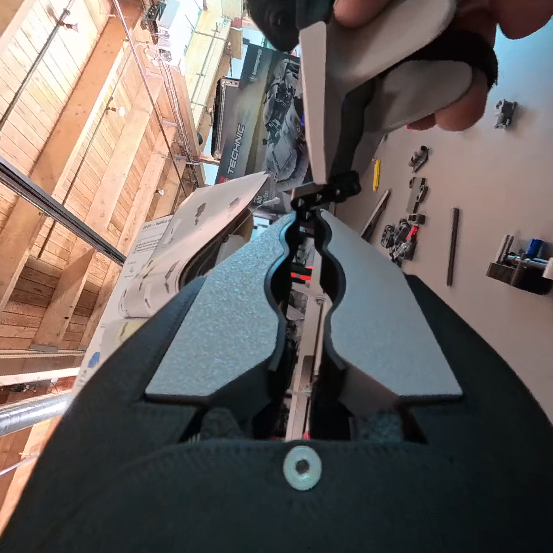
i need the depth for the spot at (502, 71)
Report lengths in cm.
Roughly 18 centimeters.
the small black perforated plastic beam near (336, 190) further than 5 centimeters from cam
yep
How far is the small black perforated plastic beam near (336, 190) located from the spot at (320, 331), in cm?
The distance is about 46 centimeters.
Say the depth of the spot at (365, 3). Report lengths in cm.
11 centimeters, roughly.
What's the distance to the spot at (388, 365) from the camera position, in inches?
Approximately 3 inches.
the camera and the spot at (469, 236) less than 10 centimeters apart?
nope
